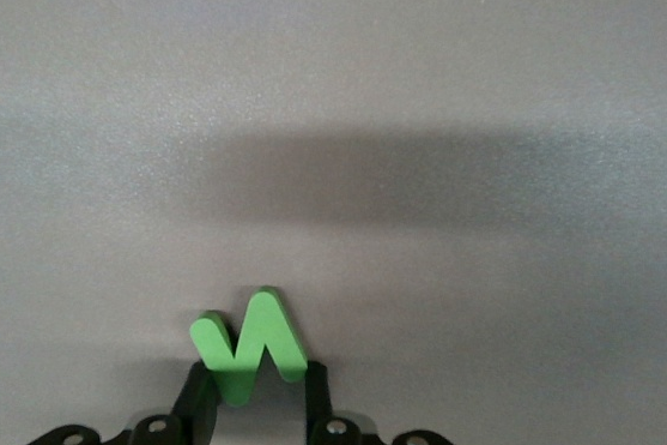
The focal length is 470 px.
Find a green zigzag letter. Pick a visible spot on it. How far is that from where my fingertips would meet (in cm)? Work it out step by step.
Where the fingertips would meet: pixel (258, 404), depth ≈ 16.4 cm
Green zigzag letter: pixel (249, 342), depth ≈ 14.7 cm
Forward = object depth - fingertip depth = 14.7 - 16.4 = -1.7 cm
Right of the fingertips ≈ -0.2 cm
Down from the fingertips ≈ -2.6 cm
Distance = √(forward² + right² + down²) = √((-1.7)² + (-0.2)² + (-2.6)²) = 3.1 cm
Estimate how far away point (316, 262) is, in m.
0.151
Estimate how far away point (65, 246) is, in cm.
15.3
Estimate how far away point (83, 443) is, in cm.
10.9
